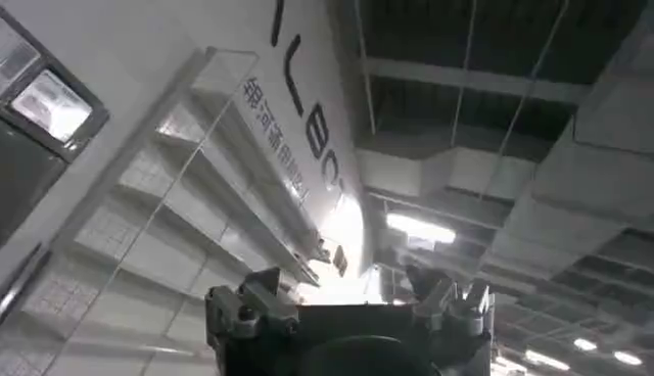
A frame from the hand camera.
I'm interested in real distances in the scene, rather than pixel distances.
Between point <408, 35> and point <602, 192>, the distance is 2.86 metres.
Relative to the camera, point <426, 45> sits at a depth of 3.87 metres.
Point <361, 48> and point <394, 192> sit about 2.93 metres from each other.
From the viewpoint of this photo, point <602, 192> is 3.78 metres away.
